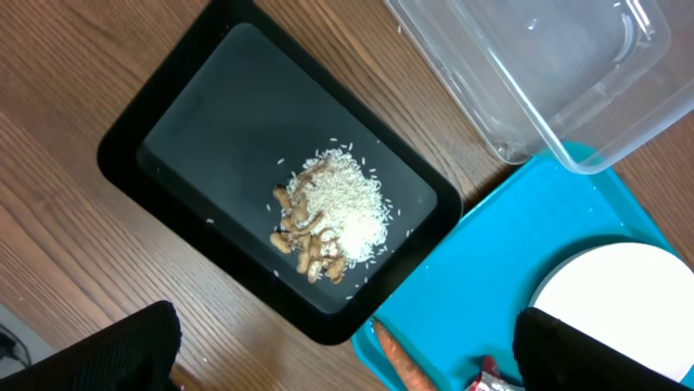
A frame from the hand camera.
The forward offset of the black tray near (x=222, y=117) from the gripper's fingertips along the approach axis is 248 millimeters.
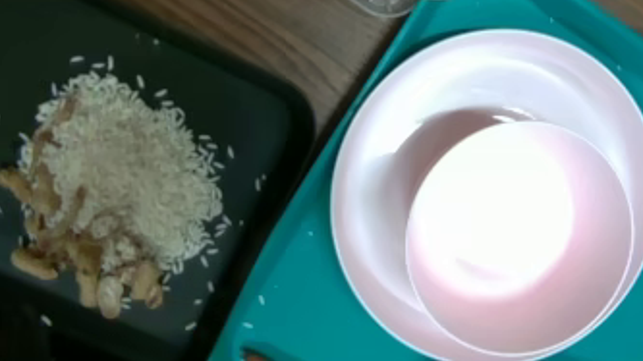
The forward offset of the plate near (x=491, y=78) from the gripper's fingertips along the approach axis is 250 millimeters.
